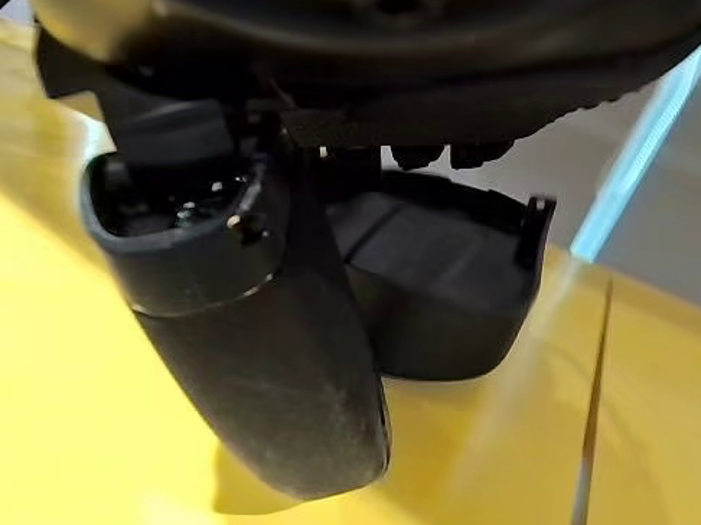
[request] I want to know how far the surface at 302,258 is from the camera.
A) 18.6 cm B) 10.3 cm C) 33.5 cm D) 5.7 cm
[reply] D
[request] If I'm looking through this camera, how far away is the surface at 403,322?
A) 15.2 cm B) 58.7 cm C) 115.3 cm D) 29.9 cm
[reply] A
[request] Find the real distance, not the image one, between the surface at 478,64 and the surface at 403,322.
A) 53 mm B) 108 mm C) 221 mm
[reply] B
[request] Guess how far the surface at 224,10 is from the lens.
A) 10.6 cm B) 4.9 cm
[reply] B
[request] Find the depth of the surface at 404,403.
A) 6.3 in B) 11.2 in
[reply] A
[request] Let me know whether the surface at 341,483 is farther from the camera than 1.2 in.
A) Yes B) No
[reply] A
